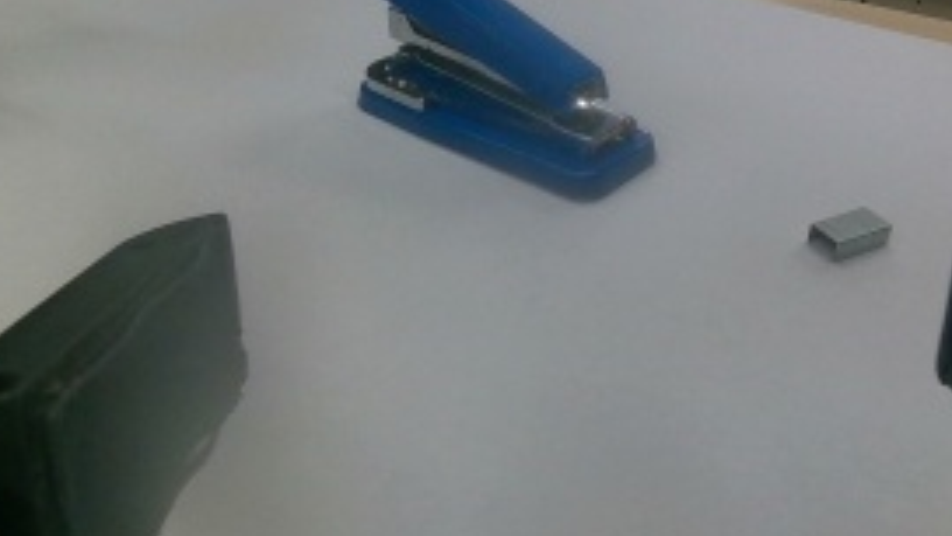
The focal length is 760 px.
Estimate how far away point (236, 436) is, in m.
0.189
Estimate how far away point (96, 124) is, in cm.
33.3
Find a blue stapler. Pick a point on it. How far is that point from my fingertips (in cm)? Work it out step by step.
Where the fingertips would meet: pixel (580, 236), depth ≈ 11.2 cm
Blue stapler: pixel (481, 82), depth ≈ 30.8 cm
Ahead = object depth - fingertip depth = 30.8 - 11.2 = 19.6 cm
Right of the fingertips ≈ -2.5 cm
Down from the fingertips ≈ -5.1 cm
Total distance = sqrt(ahead^2 + right^2 + down^2) = sqrt(19.6^2 + (-2.5)^2 + (-5.1)^2) = 20.4 cm
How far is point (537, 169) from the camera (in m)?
0.283
